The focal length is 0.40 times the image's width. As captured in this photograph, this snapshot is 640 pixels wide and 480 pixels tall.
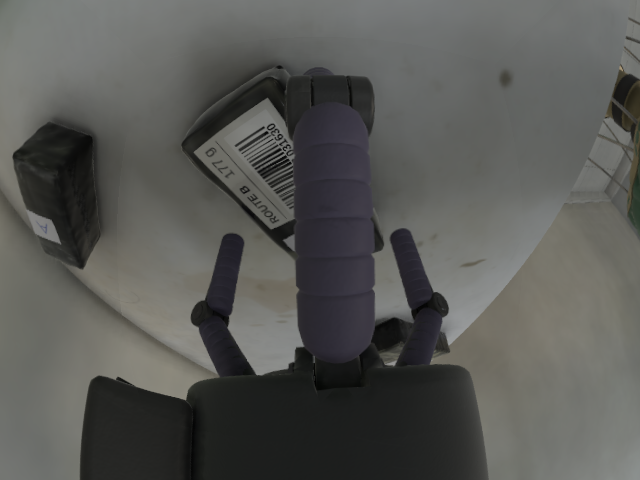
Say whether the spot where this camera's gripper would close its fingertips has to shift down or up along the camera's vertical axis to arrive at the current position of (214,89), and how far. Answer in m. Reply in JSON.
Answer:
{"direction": "up", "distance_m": 0.058}

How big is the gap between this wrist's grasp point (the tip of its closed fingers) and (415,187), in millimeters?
82

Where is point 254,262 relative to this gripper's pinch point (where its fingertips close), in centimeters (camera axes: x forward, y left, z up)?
(9.7, 5.8, -4.2)

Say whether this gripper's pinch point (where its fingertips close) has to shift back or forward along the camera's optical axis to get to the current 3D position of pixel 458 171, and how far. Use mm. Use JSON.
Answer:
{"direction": "forward", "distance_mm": 31}

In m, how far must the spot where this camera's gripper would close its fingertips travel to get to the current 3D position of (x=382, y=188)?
0.062

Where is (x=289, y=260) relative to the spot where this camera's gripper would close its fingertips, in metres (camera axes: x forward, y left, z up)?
(0.098, 0.026, -0.040)

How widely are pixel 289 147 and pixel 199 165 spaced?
0.044m

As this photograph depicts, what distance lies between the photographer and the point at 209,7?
0.257ft

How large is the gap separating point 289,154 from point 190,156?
4.7 cm

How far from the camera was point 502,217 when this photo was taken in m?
0.198

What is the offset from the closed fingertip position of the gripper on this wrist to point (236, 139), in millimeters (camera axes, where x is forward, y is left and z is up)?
(-29, 34, 21)

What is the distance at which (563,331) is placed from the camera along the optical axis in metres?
0.641

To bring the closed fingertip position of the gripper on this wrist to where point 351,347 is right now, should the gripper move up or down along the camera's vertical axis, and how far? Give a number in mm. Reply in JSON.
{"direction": "down", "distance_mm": 39}

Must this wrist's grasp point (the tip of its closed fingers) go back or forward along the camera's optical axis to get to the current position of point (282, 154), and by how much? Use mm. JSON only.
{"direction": "back", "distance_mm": 22}

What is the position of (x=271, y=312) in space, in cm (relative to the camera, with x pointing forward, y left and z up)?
(30.6, 6.0, -8.9)

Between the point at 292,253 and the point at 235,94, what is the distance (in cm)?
9.9

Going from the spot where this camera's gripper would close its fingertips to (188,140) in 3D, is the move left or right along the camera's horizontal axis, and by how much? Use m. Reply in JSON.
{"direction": "left", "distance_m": 0.058}

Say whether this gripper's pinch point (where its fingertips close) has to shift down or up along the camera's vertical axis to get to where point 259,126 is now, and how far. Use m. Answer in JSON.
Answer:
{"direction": "up", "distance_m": 0.025}

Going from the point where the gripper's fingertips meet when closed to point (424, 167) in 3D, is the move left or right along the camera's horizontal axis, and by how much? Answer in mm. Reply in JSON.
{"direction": "right", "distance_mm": 71}

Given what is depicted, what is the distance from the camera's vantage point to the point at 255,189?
0.120 meters
